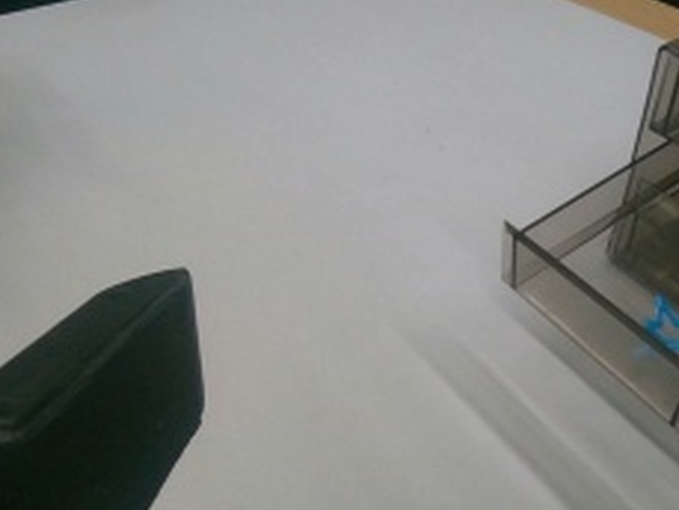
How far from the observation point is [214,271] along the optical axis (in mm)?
301

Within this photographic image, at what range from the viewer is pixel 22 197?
0.356 metres

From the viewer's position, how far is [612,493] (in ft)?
0.668

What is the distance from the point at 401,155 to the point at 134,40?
0.250 meters

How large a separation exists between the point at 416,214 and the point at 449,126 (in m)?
0.082

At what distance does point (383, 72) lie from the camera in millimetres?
423

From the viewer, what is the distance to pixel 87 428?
6.6 centimetres

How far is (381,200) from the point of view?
32.6 cm

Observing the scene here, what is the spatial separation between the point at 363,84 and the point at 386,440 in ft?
0.839

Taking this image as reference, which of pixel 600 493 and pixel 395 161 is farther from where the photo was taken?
pixel 395 161

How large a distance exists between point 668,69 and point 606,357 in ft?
0.337

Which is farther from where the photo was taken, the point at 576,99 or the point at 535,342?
the point at 576,99

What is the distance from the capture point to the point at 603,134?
0.349 metres

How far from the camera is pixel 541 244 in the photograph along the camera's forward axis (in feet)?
0.718

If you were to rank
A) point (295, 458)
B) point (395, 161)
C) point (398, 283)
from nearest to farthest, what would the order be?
point (295, 458)
point (398, 283)
point (395, 161)

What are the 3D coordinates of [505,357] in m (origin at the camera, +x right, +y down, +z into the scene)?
(0.066, 0.040, 0.248)

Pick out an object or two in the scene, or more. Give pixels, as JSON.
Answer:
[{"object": "small blue star", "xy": [677, 330]}]

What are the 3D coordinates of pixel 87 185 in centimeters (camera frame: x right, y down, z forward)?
(-13.2, -3.7, 35.9)
